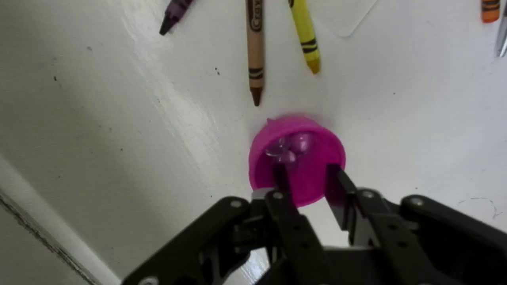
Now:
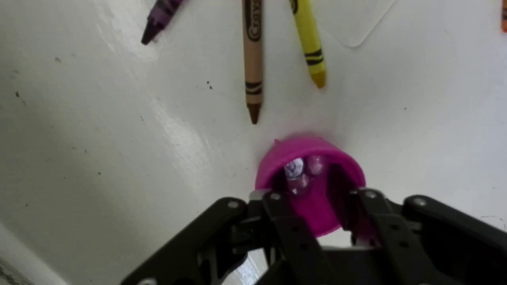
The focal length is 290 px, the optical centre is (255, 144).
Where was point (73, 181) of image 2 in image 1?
[99, 156]
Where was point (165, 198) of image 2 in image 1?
[178, 173]
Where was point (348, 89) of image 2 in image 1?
[340, 75]
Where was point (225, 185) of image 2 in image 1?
[230, 162]
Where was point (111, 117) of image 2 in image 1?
[133, 99]
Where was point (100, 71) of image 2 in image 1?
[124, 58]
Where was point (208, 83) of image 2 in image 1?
[216, 69]
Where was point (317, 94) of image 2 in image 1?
[312, 79]
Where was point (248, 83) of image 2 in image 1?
[250, 69]
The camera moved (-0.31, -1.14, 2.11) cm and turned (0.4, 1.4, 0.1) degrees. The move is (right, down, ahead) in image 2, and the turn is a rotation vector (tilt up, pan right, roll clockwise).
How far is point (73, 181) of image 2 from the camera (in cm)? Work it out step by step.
Match in image 1: (99, 156)
Lens distortion: small
With the camera's turn undone = (99, 156) rotated by (-0.4, -1.4, -0.1) degrees = (90, 158)
Shift in y = 158 - 181 = -23 px
Pixels from centre = 158 - 144 = 14 px
Depth = (focal length * move down - pixels from centre * move ahead) / shift = (290 * (-1.14) - 14 * 2.11) / (-23) = (-330.6 - 29.54) / (-23) = -360.14 / (-23) = 15.7 cm
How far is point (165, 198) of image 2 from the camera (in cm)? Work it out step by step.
Match in image 1: (178, 173)
Lens distortion: small
With the camera's turn undone = (178, 173) rotated by (-0.4, -1.4, -0.1) degrees = (170, 175)
Shift in y = 175 - 198 = -23 px
Pixels from centre = 175 - 144 = 31 px
Depth = (focal length * move down - pixels from centre * move ahead) / shift = (290 * (-1.14) - 31 * 2.11) / (-23) = (-330.6 - 65.41) / (-23) = -396.01 / (-23) = 17.2 cm
